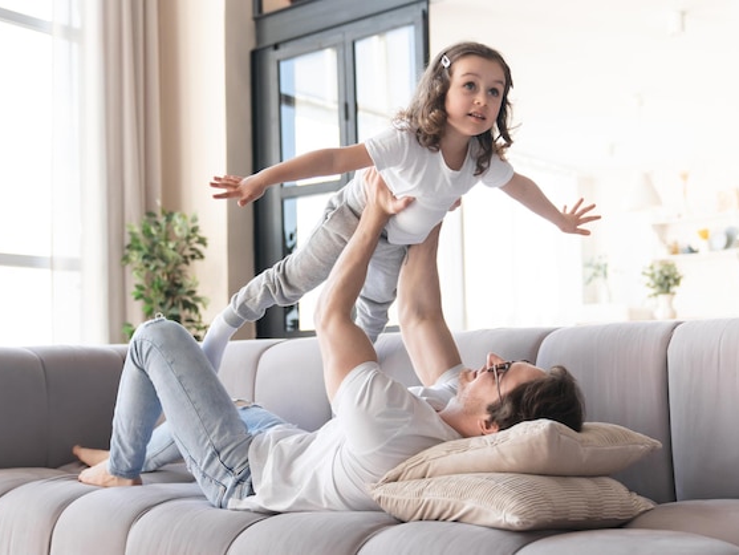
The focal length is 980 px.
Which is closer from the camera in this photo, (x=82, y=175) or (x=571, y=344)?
(x=571, y=344)

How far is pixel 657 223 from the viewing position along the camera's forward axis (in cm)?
935

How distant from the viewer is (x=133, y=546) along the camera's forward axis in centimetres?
201

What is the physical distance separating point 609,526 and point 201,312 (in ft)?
14.0

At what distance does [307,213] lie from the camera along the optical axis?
5698mm

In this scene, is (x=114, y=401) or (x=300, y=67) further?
(x=300, y=67)

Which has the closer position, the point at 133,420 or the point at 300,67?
the point at 133,420

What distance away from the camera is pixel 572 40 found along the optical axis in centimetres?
623

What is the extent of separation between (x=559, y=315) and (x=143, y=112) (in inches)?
206

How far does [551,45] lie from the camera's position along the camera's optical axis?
6331mm

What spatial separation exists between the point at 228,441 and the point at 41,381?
3.02ft

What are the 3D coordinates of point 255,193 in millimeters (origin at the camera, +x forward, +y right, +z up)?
(2166, -252, 186)

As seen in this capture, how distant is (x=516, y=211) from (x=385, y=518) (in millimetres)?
7863

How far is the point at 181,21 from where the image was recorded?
234 inches

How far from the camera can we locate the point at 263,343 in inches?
119

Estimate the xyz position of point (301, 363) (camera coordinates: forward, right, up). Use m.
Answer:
(2.78, -0.19, -0.24)

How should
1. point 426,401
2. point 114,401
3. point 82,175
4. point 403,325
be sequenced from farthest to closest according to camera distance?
1. point 82,175
2. point 114,401
3. point 403,325
4. point 426,401

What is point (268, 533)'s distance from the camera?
5.98 ft

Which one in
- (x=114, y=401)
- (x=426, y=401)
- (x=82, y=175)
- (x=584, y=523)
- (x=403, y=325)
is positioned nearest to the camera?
(x=584, y=523)

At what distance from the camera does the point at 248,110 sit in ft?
19.3

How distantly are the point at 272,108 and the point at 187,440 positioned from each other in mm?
3837

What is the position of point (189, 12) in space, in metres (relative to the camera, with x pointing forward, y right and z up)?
(5.91, -1.09, 1.60)

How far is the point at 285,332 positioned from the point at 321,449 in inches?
145
